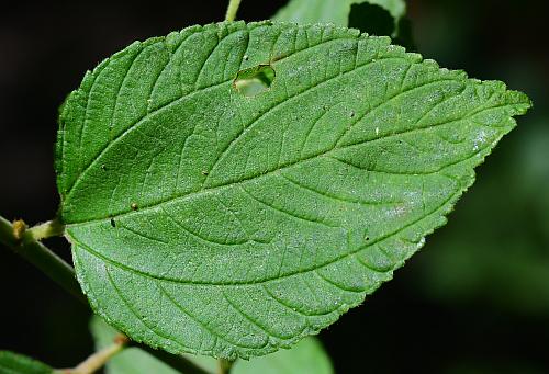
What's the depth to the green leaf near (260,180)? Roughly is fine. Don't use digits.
seven inches

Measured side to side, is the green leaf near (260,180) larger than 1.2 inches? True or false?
true

